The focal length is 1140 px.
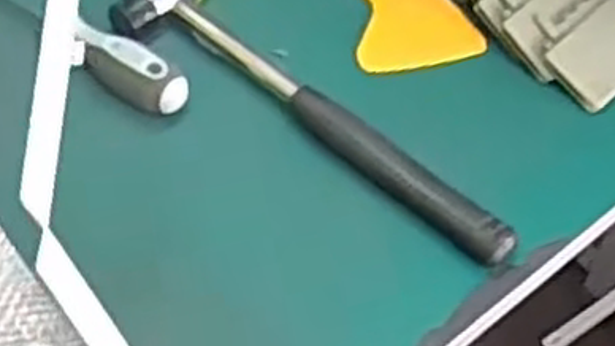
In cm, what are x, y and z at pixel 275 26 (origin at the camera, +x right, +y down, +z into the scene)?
(-1.8, -8.1, 62.3)

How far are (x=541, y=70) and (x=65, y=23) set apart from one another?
0.262 meters

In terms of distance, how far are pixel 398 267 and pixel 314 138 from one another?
77 mm

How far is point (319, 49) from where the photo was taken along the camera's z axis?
0.612 metres

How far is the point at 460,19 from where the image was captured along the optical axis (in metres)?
0.619

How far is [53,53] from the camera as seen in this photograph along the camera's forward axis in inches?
17.84

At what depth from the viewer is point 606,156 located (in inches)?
23.04

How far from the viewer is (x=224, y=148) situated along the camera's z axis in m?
0.578

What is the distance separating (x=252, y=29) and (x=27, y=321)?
241mm

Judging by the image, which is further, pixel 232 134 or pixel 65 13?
pixel 232 134

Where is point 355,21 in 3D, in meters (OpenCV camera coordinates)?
(0.027, -0.083, 0.622)

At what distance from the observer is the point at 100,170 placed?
57.5 centimetres

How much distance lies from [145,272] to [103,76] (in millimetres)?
100

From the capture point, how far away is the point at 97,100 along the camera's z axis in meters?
0.571

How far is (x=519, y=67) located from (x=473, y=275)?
5.04 inches

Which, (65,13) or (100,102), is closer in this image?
(65,13)

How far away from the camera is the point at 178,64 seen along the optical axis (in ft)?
1.913

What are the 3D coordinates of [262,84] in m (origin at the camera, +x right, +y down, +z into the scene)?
(-0.023, -0.045, 0.576)

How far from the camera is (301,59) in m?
0.609

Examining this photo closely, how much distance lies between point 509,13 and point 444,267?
0.487ft

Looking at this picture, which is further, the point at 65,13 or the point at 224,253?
the point at 224,253
